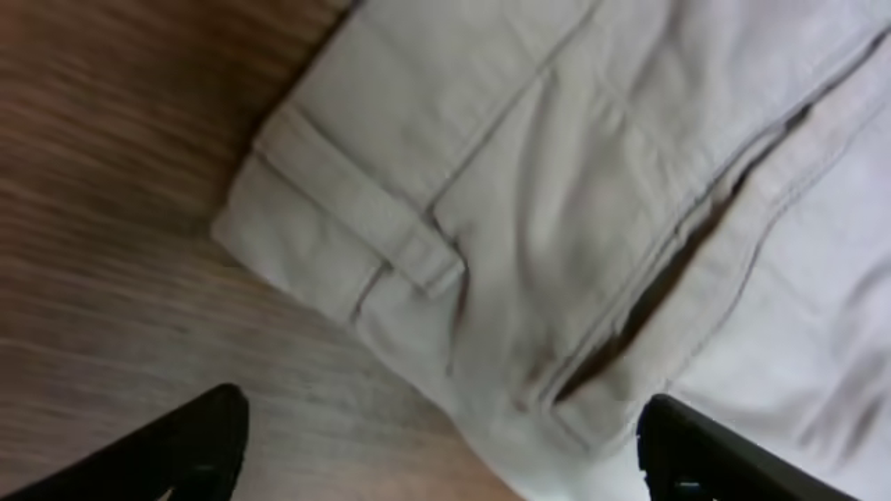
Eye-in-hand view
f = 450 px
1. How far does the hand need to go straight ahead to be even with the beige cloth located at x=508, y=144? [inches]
2.4 inches or so.
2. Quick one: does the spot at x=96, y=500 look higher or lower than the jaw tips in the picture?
The spot at x=96, y=500 is lower in the picture.
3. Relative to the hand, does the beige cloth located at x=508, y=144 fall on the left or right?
It's right for the beige cloth located at x=508, y=144.
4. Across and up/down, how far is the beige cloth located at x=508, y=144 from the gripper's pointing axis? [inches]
The gripper should go 0.7 inches right and 1.7 inches up.
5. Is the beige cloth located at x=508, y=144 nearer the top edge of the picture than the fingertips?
Yes.
